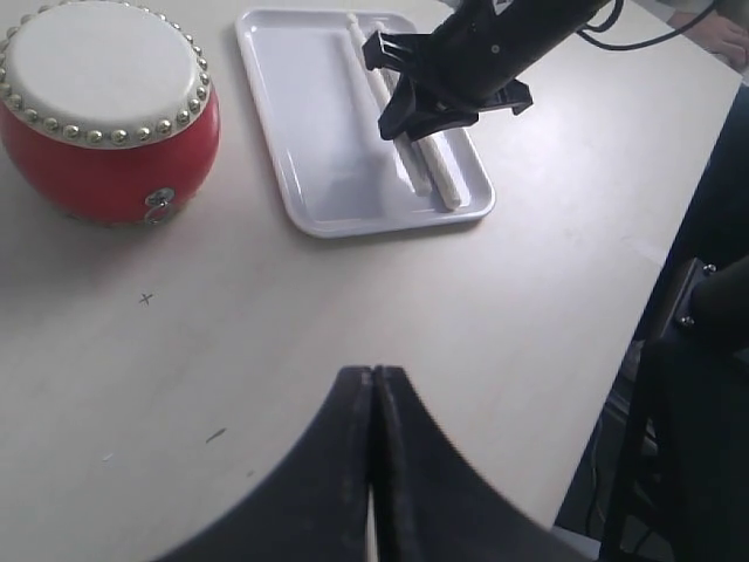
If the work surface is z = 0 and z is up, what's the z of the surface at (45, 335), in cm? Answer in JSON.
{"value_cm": 0.0}
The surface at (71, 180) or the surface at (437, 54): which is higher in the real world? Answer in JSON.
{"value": "surface at (437, 54)"}
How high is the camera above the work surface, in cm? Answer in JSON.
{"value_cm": 38.8}
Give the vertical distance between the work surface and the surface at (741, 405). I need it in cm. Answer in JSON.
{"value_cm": 1.5}
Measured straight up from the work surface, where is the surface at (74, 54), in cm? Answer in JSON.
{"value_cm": 10.9}
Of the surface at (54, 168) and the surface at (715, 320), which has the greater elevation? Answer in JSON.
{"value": "surface at (54, 168)"}
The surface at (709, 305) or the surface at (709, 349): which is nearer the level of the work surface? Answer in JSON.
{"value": "surface at (709, 349)"}
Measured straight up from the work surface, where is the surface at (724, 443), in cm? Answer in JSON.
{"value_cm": 0.0}
